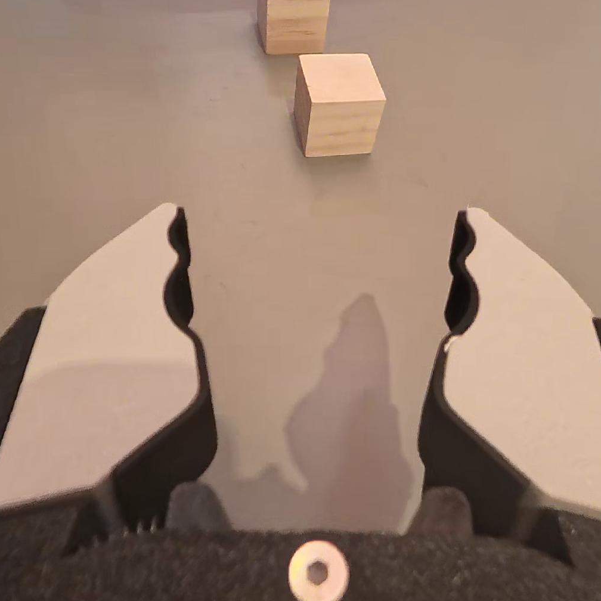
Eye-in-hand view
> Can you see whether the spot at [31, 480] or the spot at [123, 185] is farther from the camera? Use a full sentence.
Out of the spot at [31, 480] and the spot at [123, 185], the one further from the camera is the spot at [123, 185].
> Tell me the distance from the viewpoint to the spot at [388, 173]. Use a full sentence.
The distance from the camera to the spot at [388, 173] is 25.7cm.
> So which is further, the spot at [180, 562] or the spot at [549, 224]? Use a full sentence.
From the camera's viewpoint, the farther of the spot at [180, 562] and the spot at [549, 224] is the spot at [549, 224].
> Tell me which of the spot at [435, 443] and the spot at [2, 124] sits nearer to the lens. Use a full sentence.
Of the spot at [435, 443] and the spot at [2, 124], nearest the camera position is the spot at [435, 443].
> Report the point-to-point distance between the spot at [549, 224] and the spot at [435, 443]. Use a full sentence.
The distance from the spot at [549, 224] to the spot at [435, 443] is 21.8cm.
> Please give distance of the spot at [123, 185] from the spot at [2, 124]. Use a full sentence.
Going straight from the spot at [123, 185] to the spot at [2, 124] covers 7.8cm.
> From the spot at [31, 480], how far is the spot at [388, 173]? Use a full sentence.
distance from the spot at [31, 480] to the spot at [388, 173] is roughly 22.9cm
